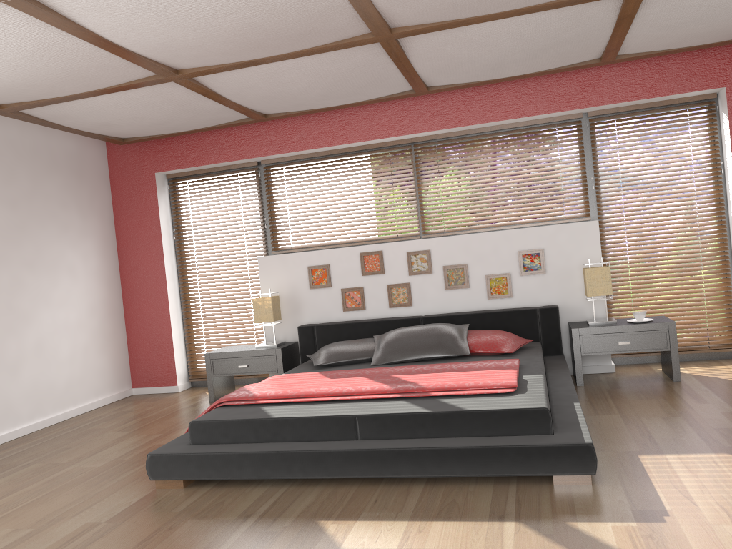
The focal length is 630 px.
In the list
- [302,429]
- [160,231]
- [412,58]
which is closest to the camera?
[302,429]

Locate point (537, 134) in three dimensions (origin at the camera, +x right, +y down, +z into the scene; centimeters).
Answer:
(146, -118, 537)

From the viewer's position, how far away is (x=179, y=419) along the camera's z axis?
4.86 metres

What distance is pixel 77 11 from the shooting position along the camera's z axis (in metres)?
3.00

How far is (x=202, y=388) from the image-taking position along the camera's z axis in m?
6.13

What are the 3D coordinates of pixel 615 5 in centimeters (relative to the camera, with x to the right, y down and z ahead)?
(143, -155, 365)

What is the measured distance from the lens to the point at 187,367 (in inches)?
246

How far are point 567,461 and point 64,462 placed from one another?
119 inches

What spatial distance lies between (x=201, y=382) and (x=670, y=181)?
460 centimetres

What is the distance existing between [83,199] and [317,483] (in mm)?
3923

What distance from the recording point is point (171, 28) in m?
3.21

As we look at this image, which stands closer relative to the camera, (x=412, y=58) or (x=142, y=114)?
(x=412, y=58)

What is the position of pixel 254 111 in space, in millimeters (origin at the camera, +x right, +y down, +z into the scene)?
(-909, -1336, 5184)

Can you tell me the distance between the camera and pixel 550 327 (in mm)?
4905

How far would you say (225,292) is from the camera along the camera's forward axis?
239 inches

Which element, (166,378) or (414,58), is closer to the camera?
(414,58)

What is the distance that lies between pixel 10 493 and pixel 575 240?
164 inches

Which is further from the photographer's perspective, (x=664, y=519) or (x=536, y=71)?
(x=536, y=71)

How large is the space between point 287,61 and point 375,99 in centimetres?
130

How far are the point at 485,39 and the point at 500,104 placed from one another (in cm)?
136

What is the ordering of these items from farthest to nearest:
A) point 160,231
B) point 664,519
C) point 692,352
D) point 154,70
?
point 160,231, point 692,352, point 154,70, point 664,519

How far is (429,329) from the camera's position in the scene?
4.64 meters

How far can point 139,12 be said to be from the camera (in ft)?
9.89
